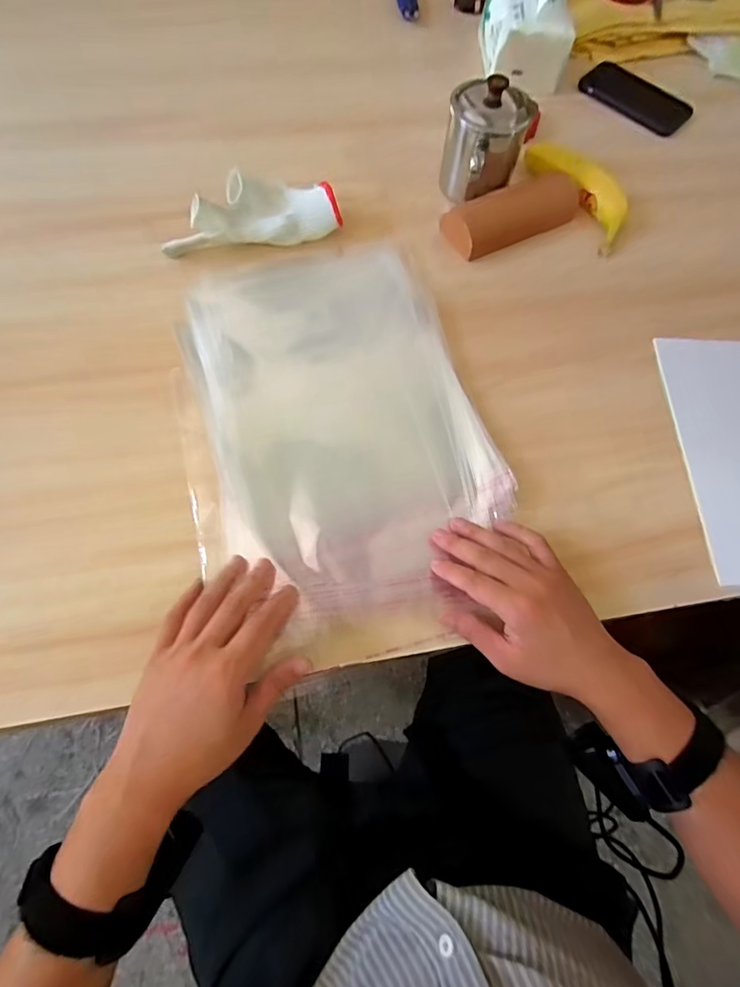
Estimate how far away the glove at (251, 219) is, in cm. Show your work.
Endpoints: (163, 244), (341, 226)
Physical size ~ 19.4 cm
Size in pixels = sqrt((341 - 163)**2 + (244 - 226)**2) = 179 px
Focal length ~ 480 px
Distance from the camera = focal length * physical size / size in pixels = 480 * 19.4 / 179 = 52.0 cm
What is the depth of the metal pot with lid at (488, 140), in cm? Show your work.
Endpoints: (496, 74), (478, 198)
Physical size ~ 14.1 cm
Size in pixels = sqrt((496 - 478)**2 + (198 - 74)**2) = 125 px
Distance from the camera = focal length * physical size / size in pixels = 480 * 14.1 / 125 = 54.1 cm
